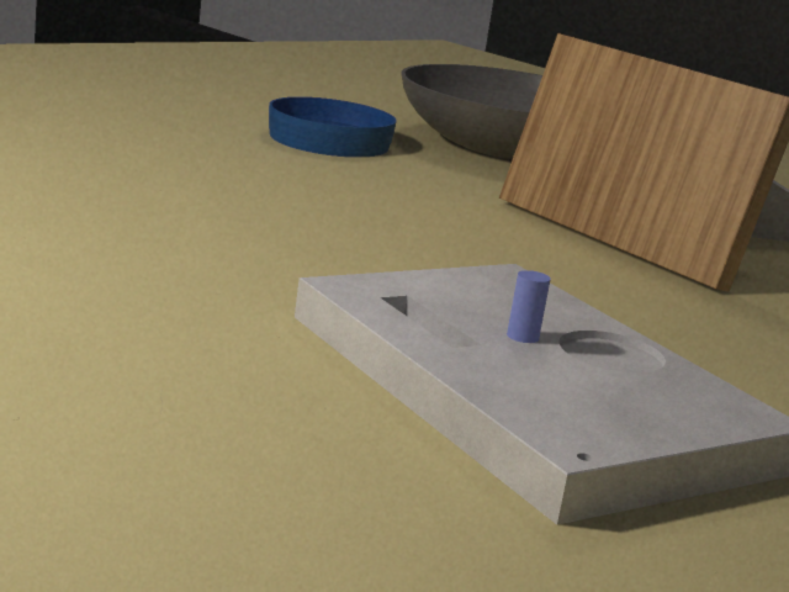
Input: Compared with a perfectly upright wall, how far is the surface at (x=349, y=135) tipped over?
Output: 4°
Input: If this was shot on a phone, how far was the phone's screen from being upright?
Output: 19°
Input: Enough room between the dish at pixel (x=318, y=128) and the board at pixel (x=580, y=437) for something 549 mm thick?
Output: nope
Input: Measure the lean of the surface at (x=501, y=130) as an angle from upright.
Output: 34°
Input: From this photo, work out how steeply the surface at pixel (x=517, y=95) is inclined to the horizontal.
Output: 54°
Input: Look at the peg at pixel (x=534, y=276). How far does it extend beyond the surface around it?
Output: 26 mm
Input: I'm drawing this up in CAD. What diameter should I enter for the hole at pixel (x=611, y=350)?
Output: 44 mm
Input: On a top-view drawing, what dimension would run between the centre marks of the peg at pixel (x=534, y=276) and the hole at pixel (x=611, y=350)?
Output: 37 mm
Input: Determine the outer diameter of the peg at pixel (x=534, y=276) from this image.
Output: 13 mm
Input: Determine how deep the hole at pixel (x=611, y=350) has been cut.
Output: 3 mm
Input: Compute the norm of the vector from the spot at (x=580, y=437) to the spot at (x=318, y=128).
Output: 447 mm
